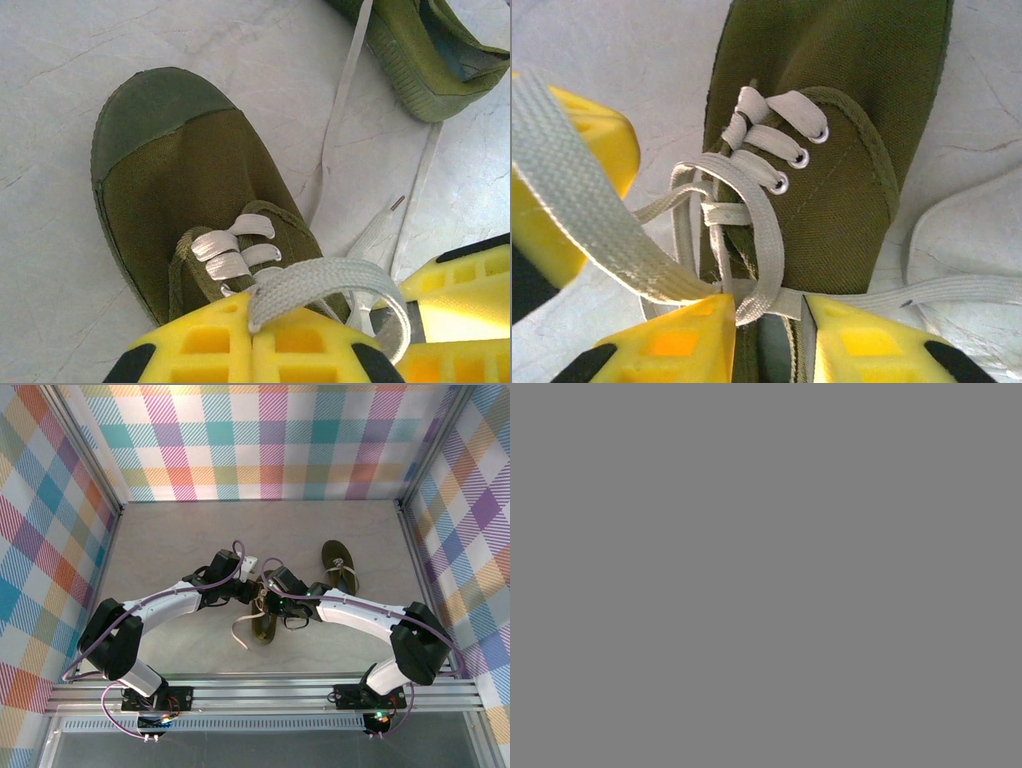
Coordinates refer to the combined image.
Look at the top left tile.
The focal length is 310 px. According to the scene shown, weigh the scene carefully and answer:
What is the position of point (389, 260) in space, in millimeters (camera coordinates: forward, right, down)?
(242, 108, 53)

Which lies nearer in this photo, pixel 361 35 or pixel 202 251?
pixel 202 251

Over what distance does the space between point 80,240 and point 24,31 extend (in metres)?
0.13

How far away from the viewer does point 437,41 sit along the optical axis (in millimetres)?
263

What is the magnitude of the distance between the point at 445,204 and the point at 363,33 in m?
0.17

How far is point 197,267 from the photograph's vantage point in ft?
0.45

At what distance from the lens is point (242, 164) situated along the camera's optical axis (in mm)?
164

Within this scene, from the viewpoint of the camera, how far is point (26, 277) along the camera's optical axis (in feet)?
0.51

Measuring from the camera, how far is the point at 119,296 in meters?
0.17

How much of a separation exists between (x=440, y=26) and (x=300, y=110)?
0.489ft

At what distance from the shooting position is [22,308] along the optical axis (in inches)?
5.94

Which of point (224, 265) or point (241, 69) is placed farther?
point (241, 69)

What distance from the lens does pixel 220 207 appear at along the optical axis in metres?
0.15

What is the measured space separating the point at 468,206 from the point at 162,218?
0.29 m

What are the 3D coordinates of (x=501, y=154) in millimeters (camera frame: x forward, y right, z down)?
(334, 270, -41)

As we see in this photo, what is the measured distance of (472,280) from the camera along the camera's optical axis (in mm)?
108

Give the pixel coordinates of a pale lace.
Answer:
[320,278]

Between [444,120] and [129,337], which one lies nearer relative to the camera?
[129,337]
